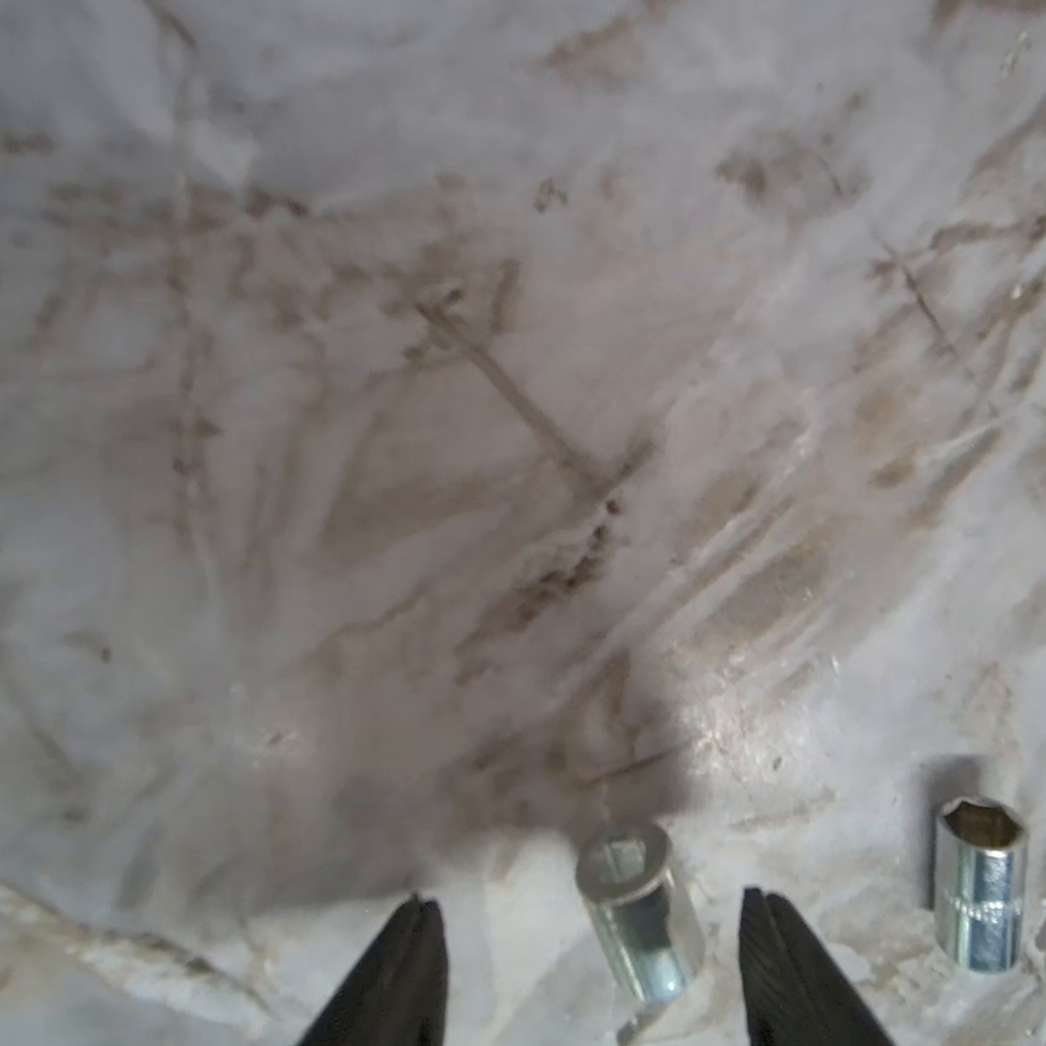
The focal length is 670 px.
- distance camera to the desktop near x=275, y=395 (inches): 3
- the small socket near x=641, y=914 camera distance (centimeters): 10
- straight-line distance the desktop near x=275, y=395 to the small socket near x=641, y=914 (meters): 0.08
